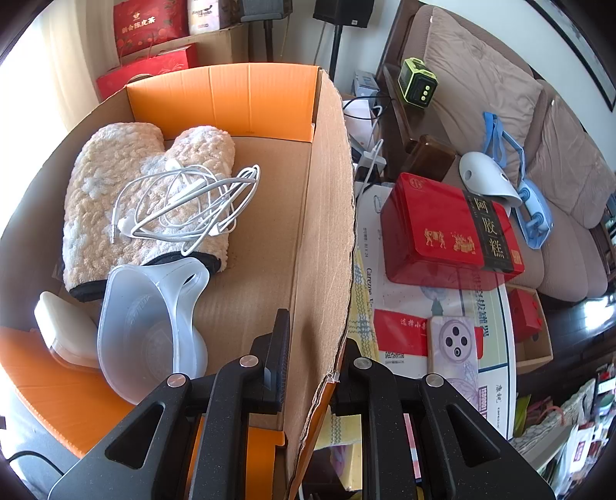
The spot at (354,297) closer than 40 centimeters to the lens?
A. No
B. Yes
B
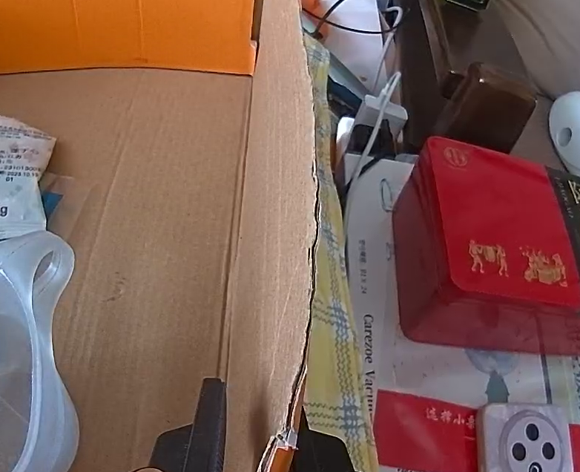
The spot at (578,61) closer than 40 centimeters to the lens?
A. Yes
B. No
B
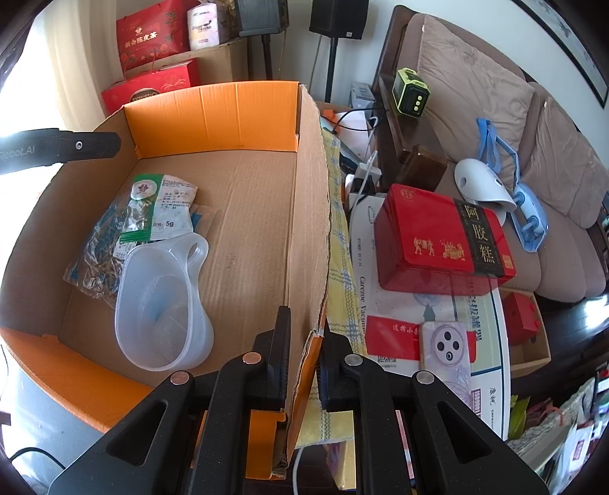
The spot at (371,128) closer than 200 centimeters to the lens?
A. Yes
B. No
A
